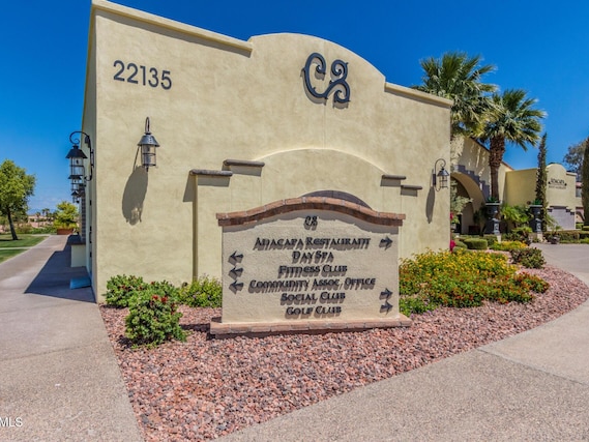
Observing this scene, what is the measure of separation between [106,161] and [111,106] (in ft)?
3.68

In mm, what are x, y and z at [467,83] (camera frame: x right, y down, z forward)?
(9118, -7277, 19468)

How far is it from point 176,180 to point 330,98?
4.85m

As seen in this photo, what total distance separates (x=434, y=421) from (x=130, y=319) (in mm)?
3685

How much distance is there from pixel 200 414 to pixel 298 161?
700 centimetres

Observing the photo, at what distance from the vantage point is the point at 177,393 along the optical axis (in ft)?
11.3

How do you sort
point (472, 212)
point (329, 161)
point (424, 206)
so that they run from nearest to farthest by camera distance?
point (329, 161), point (424, 206), point (472, 212)

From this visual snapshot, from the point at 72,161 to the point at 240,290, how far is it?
711 centimetres

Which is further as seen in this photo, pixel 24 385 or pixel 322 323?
pixel 322 323

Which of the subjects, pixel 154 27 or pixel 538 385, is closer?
pixel 538 385

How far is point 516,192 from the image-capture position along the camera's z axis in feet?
96.0

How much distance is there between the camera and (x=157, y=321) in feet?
15.5

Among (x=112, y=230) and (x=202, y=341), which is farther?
(x=112, y=230)

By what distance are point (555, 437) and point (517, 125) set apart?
2604 cm

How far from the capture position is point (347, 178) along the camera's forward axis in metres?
10.1

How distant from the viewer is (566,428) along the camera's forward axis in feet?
9.98

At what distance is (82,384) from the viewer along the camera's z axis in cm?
364

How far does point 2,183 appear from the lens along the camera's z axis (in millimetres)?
26873

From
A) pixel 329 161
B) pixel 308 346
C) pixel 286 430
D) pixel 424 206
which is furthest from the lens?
pixel 424 206

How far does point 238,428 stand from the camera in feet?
9.74

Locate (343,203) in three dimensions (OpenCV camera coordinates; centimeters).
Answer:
(75, -27, 562)

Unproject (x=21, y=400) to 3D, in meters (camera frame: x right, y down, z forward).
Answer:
(-2.58, 1.69, 3.31)

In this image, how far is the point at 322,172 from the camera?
380 inches
